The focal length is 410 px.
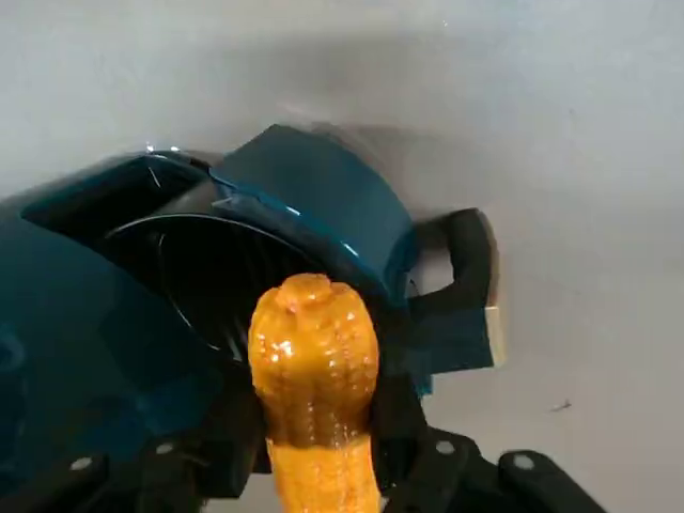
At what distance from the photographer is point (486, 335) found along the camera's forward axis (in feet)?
0.61

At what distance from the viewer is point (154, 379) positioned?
0.19 meters

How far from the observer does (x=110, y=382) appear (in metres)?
0.17

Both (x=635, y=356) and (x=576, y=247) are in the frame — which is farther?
(x=635, y=356)

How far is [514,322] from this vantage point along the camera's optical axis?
0.32m

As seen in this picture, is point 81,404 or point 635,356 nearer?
point 81,404

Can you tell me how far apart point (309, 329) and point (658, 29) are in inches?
9.94

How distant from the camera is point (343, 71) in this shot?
264 mm

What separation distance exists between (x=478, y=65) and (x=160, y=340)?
23.4 centimetres

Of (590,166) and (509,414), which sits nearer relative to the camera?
(590,166)

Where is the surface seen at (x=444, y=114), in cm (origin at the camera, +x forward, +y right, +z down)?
(26.3, 6.3, -9.3)

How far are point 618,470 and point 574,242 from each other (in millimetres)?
232

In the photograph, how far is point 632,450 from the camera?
35.1cm

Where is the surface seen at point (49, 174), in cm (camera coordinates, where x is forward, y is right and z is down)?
(34.9, -25.2, -7.4)

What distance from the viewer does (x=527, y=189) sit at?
273mm

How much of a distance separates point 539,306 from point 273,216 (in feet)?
0.73

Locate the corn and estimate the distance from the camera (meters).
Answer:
(313,385), 0.119 meters

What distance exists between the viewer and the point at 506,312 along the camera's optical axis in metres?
0.32
